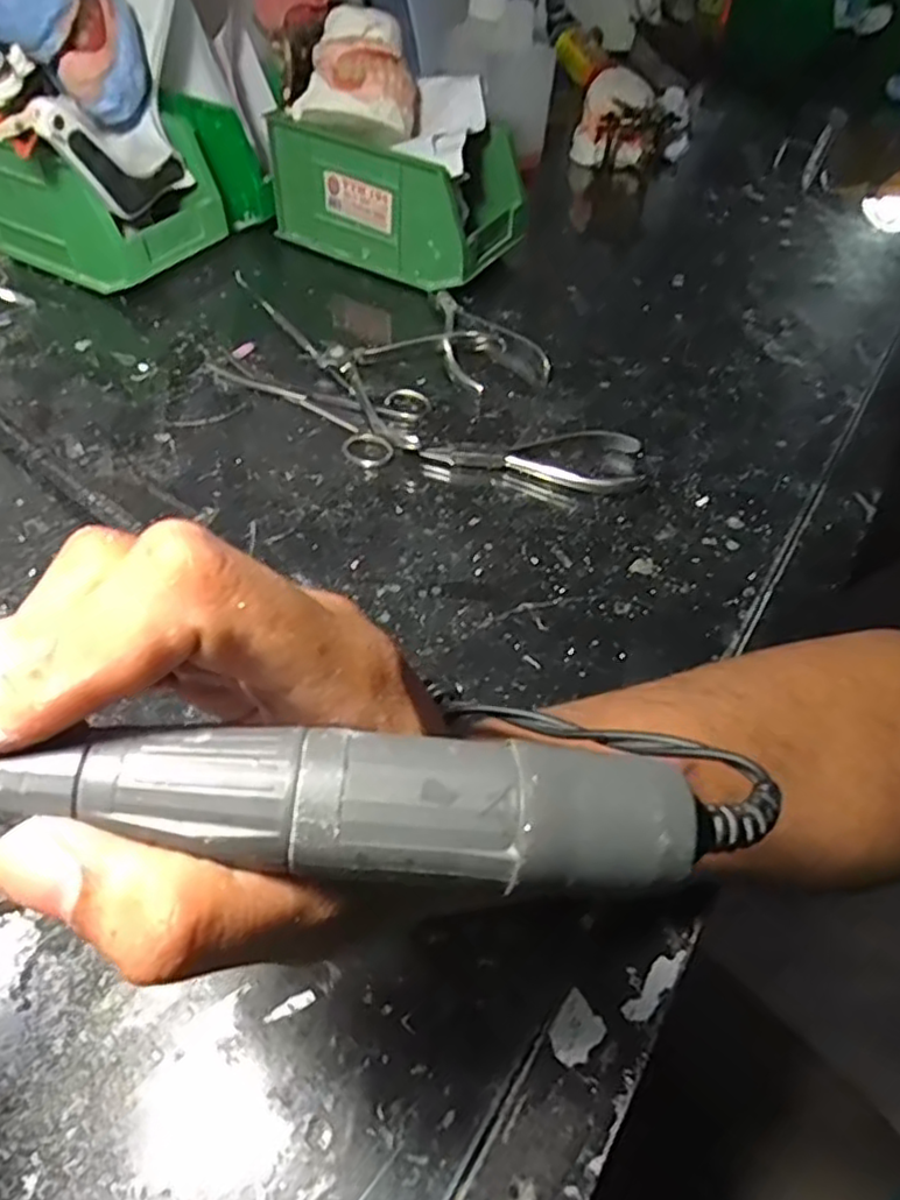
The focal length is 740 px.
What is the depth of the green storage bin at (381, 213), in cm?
56.0
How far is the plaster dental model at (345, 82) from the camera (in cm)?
50.4
